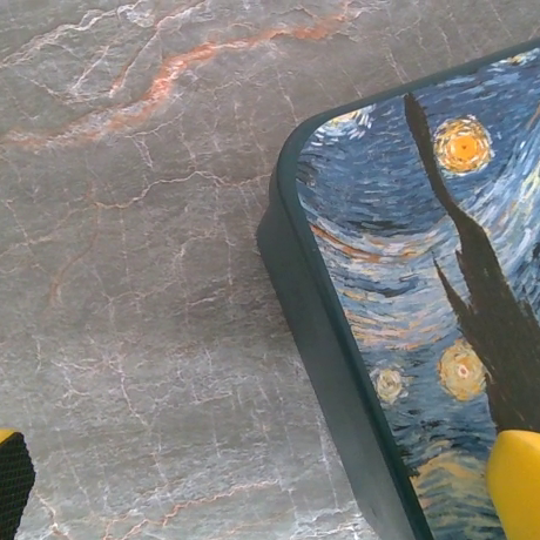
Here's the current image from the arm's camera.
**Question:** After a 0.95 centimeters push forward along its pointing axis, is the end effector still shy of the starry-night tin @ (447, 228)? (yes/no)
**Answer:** yes

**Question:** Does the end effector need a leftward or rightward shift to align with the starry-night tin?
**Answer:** right

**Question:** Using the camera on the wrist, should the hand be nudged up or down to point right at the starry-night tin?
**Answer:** up

